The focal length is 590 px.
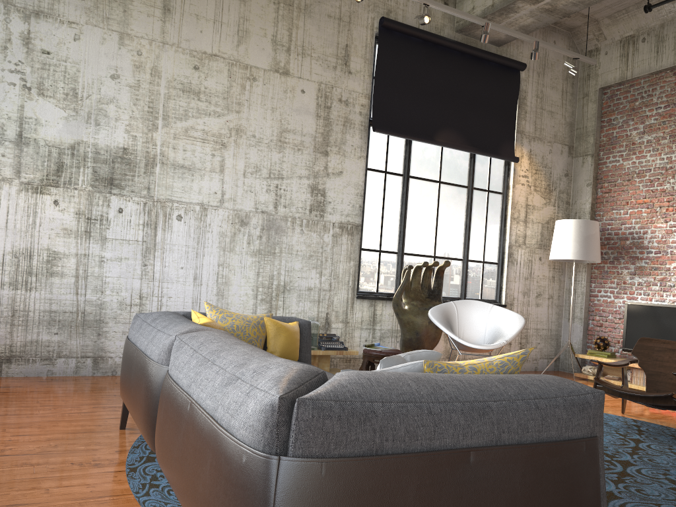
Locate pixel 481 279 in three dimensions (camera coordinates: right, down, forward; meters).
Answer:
(2.08, 0.10, 8.47)

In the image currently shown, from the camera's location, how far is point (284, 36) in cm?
684

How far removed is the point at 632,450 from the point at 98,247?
5161 mm

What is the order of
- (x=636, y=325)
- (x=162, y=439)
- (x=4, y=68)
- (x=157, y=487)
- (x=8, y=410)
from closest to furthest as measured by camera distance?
(x=162, y=439), (x=157, y=487), (x=8, y=410), (x=4, y=68), (x=636, y=325)

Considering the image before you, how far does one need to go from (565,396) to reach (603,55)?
8.43 meters

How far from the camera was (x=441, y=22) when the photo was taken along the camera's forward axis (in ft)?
26.0

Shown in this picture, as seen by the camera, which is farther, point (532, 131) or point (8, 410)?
point (532, 131)

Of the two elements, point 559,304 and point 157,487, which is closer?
point 157,487

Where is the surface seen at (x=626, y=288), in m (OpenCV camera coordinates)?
(4.12, 0.23, 8.34)

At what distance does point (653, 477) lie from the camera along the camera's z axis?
3810mm

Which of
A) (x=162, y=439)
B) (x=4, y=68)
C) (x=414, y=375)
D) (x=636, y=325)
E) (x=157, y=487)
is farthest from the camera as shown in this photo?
(x=636, y=325)

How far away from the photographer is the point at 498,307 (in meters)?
6.68

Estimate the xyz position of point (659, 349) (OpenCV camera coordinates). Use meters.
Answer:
(3.17, 0.76, 5.78)

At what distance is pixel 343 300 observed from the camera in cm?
728

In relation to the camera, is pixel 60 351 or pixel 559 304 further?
pixel 559 304

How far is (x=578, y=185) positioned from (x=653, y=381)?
4.27 meters

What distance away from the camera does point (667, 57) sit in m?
7.94

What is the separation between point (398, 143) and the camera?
7751 mm

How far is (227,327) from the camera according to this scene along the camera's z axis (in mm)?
3860

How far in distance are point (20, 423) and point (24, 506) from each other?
60.5 inches

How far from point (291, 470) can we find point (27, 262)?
505 cm

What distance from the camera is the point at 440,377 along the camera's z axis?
191 centimetres

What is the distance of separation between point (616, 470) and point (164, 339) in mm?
3068
